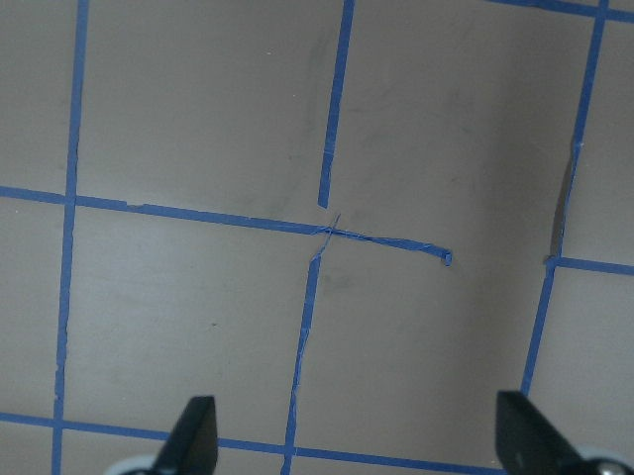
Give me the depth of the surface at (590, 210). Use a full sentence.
The surface at (590, 210) sits 0.456 metres from the camera.
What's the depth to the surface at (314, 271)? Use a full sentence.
The scene depth at the surface at (314, 271) is 0.462 metres.
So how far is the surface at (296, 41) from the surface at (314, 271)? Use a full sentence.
The actual distance between the surface at (296, 41) and the surface at (314, 271) is close to 0.221 metres.
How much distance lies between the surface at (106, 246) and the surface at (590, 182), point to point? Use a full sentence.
The estimated distance from the surface at (590, 182) to the surface at (106, 246) is 0.483 metres.
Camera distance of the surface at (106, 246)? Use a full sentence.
The surface at (106, 246) lies at roughly 0.456 metres from the camera.
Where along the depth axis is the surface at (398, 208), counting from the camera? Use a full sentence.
Relative to the camera, the surface at (398, 208) sits at a depth of 0.453 metres.
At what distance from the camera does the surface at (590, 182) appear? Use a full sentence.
The camera is separated from the surface at (590, 182) by 0.452 metres.
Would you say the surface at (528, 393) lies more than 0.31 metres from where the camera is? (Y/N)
Y.
